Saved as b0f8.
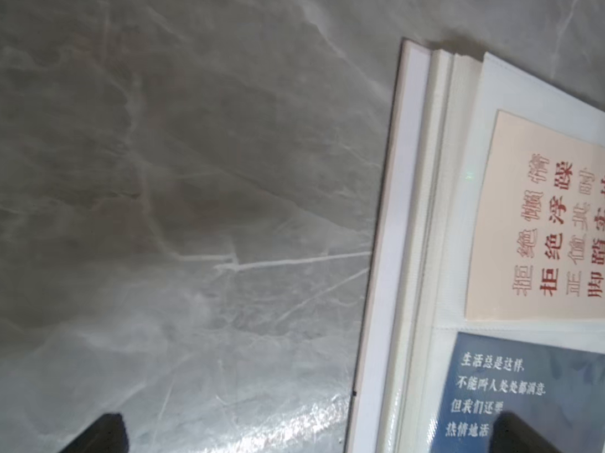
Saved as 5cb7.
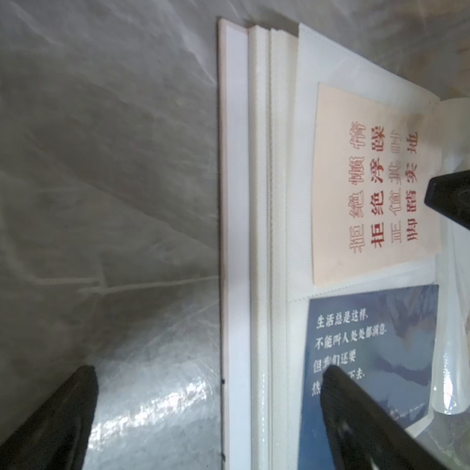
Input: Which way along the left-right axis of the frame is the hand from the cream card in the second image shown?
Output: left
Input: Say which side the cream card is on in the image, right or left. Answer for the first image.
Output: right
